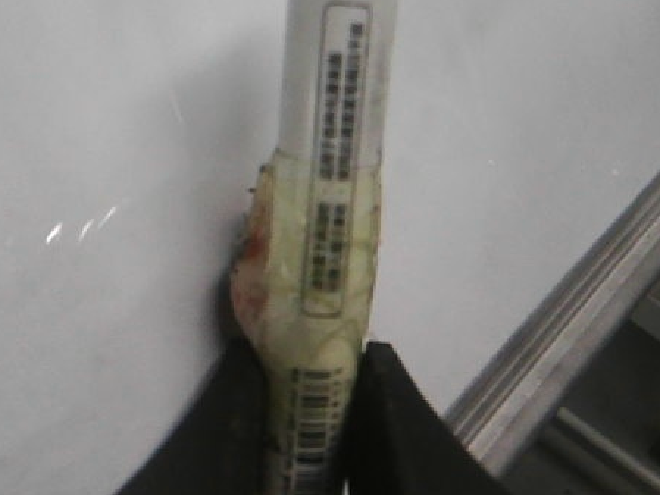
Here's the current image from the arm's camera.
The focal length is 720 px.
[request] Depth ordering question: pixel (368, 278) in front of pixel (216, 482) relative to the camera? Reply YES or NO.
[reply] NO
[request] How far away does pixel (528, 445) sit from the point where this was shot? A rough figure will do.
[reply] 171mm
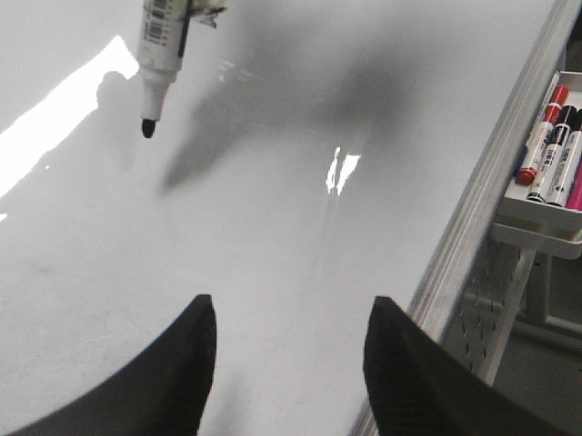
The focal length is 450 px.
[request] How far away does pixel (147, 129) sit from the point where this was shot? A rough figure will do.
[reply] 199mm
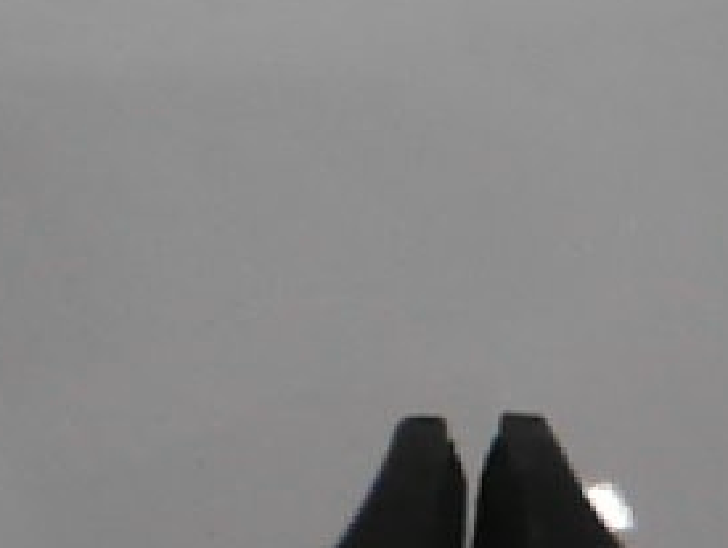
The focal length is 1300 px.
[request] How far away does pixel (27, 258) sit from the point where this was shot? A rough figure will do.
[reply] 167mm
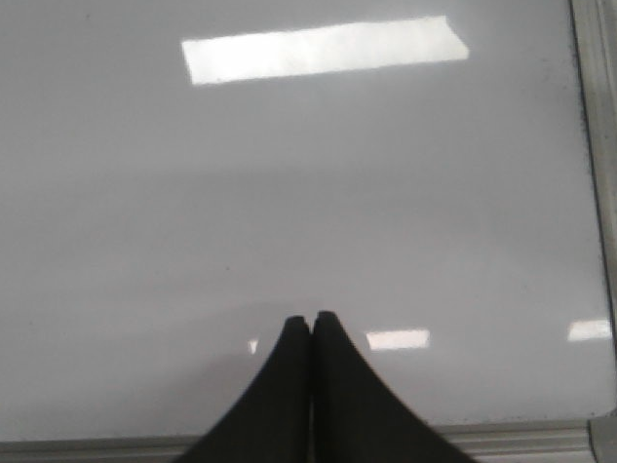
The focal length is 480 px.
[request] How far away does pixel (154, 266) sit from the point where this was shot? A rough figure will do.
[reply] 171mm
